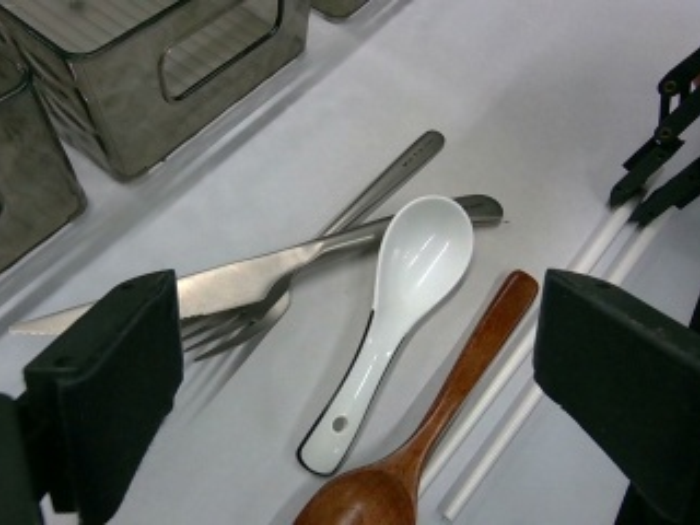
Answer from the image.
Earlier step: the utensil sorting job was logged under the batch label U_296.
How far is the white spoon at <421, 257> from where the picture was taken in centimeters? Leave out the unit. 22.5
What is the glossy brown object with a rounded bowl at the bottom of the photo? It is a wooden spoon.
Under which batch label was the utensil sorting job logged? The utensil sorting job was logged under the batch label U_296.
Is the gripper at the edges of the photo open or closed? Open
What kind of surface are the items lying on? A plain white or light grey tabletop
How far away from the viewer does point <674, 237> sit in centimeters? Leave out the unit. 27.4
